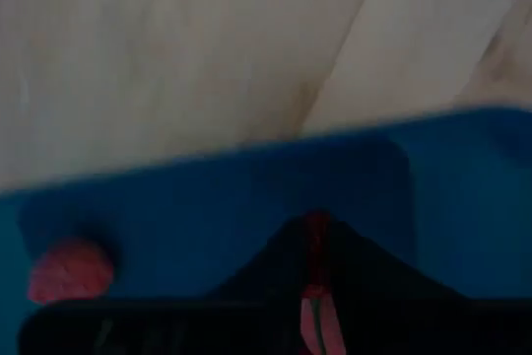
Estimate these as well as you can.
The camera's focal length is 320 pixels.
* **TCP centering move for the tupperware at pixel (x=480, y=187):** right: 7 centimeters, then up: 1 centimeter
* **the tupperware at pixel (x=480, y=187) forward offset from the fingertips along the approach axis:** 2 centimeters
